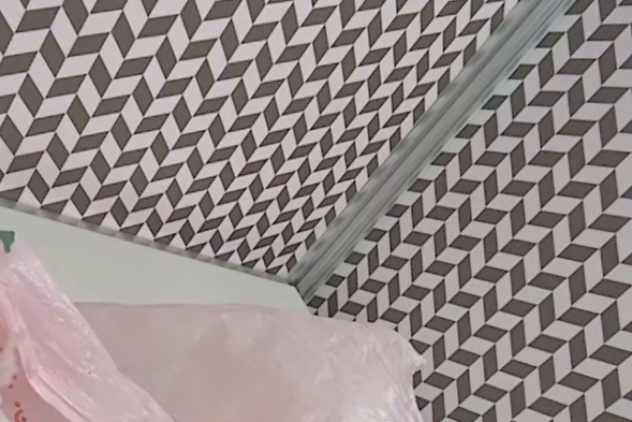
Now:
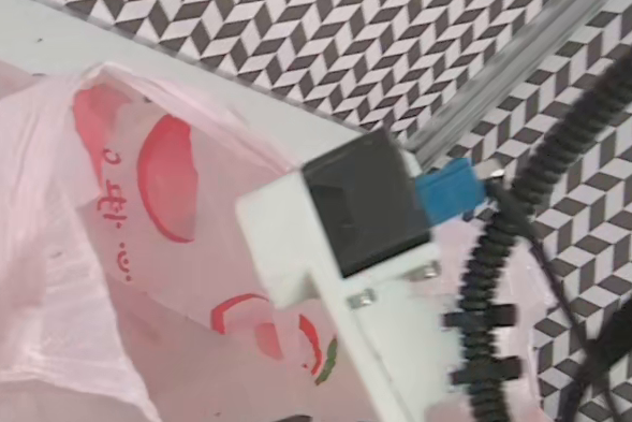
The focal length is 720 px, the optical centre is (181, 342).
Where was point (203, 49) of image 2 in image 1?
[84, 209]
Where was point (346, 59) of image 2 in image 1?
[216, 207]
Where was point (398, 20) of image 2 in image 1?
[259, 171]
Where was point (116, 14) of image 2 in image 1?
out of view
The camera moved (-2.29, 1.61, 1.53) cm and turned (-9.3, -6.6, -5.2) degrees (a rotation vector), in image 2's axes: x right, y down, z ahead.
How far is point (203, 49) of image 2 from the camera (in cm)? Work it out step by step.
Same point in image 1: (84, 209)
Lens distortion: small, but non-square pixels can throw off triangulation
Depth by eye ≈ 70.3 cm
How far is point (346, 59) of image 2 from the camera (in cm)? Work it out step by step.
Same point in image 1: (216, 207)
Lens distortion: small, but non-square pixels can throw off triangulation
Depth by eye ≈ 77.1 cm
